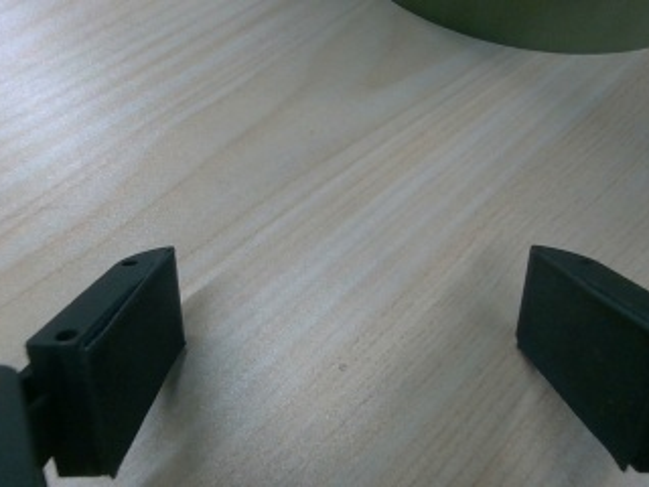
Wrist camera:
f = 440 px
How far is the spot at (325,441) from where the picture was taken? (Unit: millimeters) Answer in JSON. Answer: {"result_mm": 93}
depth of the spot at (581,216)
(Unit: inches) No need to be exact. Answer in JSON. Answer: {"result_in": 5}
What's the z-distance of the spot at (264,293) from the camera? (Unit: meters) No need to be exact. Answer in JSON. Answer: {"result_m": 0.11}
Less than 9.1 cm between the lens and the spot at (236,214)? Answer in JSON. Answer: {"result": false}
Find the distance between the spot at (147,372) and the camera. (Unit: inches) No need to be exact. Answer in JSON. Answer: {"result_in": 3}
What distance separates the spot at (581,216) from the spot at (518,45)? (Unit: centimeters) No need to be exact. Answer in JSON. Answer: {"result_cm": 7}
